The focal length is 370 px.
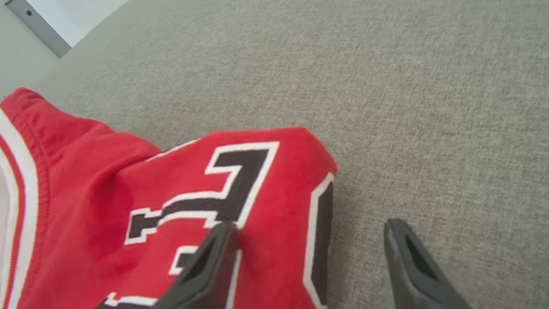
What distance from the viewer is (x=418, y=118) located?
124mm

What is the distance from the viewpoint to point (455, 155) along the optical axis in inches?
4.29

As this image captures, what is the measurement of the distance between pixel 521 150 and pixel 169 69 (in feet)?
0.634

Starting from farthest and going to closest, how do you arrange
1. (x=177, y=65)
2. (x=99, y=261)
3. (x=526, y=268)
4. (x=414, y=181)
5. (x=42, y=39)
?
(x=42, y=39) > (x=177, y=65) > (x=99, y=261) > (x=414, y=181) > (x=526, y=268)

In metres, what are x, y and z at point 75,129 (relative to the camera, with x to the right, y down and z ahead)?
(-0.100, -0.012, 0.204)

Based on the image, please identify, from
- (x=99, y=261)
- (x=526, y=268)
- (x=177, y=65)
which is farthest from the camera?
(x=177, y=65)

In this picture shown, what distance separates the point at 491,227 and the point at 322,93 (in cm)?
8.7

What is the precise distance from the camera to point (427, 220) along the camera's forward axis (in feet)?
0.332

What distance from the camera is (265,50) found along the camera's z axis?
0.199m

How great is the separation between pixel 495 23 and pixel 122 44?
263 millimetres

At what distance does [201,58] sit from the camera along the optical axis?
0.735ft

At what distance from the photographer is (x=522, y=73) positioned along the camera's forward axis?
11.5 centimetres

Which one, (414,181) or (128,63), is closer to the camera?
(414,181)

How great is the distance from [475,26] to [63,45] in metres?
0.855

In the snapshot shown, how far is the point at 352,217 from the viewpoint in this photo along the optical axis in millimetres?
114

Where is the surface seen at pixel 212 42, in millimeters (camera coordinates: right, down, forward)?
(-35, -65, 232)

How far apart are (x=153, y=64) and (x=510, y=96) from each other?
20.6 centimetres

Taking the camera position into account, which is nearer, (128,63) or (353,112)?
(353,112)

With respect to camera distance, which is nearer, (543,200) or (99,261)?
(543,200)

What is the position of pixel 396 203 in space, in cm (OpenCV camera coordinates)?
(3.7, 1.5, 10.9)

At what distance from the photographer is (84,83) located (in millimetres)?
290

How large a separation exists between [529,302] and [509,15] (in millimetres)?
110

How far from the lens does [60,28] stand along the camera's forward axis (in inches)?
32.15
